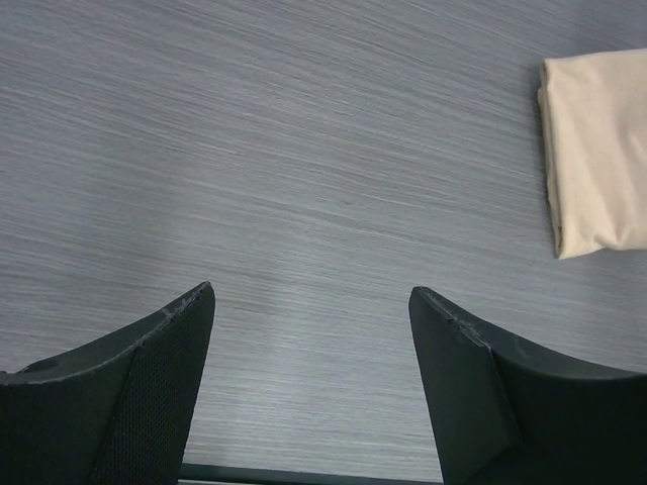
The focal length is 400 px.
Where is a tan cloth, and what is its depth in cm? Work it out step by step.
Location: (591, 96)
Edges: (590, 55), (607, 247)
Apparent span = sqrt((607 - 590)^2 + (247 - 55)^2) = 193 px
Real span ≈ 22.4 cm
Depth = focal length * real span / apparent span = 400 * 22.4 / 193 = 46.4 cm
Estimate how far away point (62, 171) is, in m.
0.321
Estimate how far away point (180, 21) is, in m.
0.363
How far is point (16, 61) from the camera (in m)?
0.322
